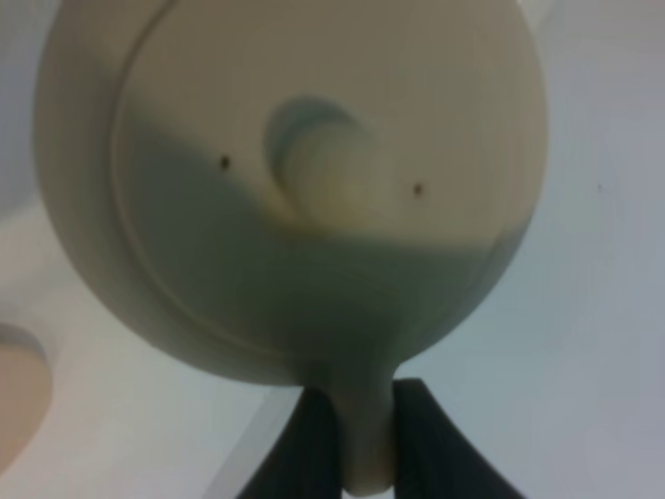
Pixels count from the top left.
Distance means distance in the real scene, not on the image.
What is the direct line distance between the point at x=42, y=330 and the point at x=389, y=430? 18.1 centimetres
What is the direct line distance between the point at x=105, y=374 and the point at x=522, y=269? 25.6 centimetres
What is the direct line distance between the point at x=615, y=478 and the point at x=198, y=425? 28.5 centimetres
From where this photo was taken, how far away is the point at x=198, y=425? 43.8 centimetres
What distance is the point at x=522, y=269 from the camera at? 40.7 centimetres
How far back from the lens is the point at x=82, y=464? 34.4 centimetres
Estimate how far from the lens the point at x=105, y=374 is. 29.9 centimetres
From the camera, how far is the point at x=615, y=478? 43.1 centimetres
